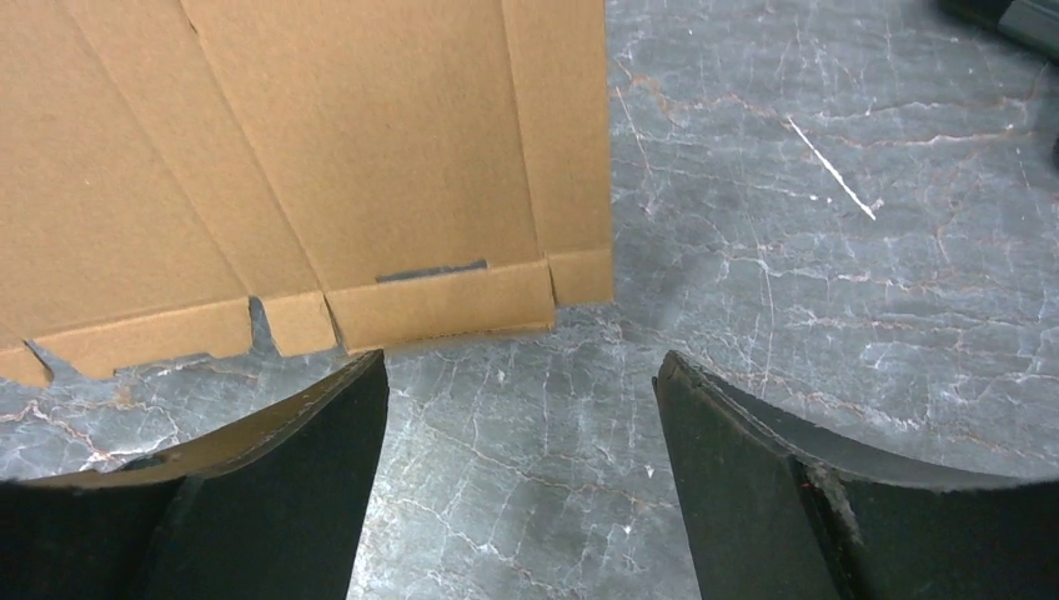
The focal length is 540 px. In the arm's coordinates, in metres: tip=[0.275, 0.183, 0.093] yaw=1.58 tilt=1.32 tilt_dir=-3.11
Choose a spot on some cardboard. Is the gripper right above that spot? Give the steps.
Cardboard: pixel (332, 156)
Spot straight below the gripper: (543, 426)
Error right in the picture ≈ -0.051 m
Error up in the picture ≈ 0.052 m
Picture right, in the arm's axes = (cos(yaw), sin(yaw)) = (cos(1.58), sin(1.58)) = (-0.009, 1.000)
Picture up, in the arm's axes = (-sin(yaw), cos(yaw)) = (-1.000, -0.009)
Move = error right × picture right + error up × picture up = -0.051 × (-0.009, 1.000) + 0.052 × (-1.000, -0.009) = (-0.052, -0.051) m
Goal = tip + move = (0.275, 0.183) + (-0.052, -0.051) = (0.223, 0.132) m
Distance to move = √((-0.052)² + (-0.051)²) = 0.073 m
Lined up (within 0.02 m)? 0.073 ≥ 0.02, so no
